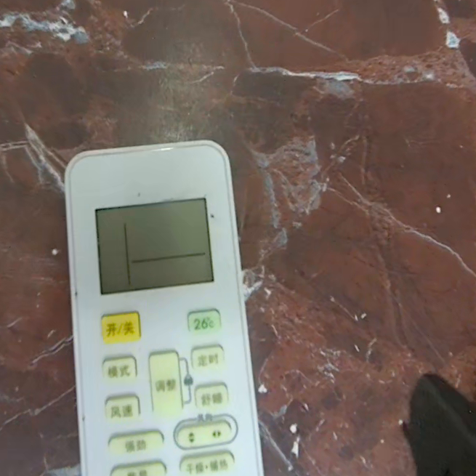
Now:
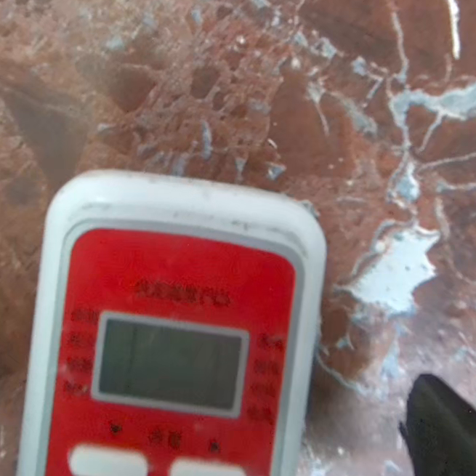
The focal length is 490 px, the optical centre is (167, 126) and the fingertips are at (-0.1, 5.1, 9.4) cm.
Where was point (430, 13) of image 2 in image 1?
out of view
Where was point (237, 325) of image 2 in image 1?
out of view
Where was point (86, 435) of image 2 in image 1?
out of view
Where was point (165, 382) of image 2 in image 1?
out of view
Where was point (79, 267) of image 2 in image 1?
out of view
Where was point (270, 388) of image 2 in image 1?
out of view
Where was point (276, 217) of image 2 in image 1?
out of view
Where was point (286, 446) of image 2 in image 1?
out of view
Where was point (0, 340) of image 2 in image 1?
[475, 322]
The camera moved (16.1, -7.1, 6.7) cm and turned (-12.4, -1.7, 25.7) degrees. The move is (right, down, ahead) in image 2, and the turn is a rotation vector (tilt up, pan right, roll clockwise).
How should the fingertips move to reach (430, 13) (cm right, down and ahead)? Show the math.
In image 1: out of view, so can't triangulate
Estimated depth ~ 10.6 cm
Right of the camera = (x - centre x) * depth / focal length = (430 - 167) * 10.6 / 490 = 5.7 cm
Down from the camera = (y - centre y) * depth / focal length = (13 - 126) * 10.6 / 490 = -2.4 cm
From the fingertips = (right, down, depth) - fingertips = (5.7, -2.4, 10.6) - (-0.1, 5.1, 9.4) = (5.8, -7.5, 1.2) cm
Is that point where the fingertips would close? no
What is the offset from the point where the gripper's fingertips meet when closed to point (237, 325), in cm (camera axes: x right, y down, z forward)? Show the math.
In image 1: out of view, so can't triangulate
Estimated depth ~ 9.3 cm
Right of the camera ~ 1.3 cm
Down from the camera ~ 3.5 cm
From the fingertips = (right, down, depth) - fingertips = (1.3, 3.5, 9.3) - (-0.1, 5.1, 9.4) = (1.4, -1.6, -0.1) cm
Is that point where the fingertips would close? maybe
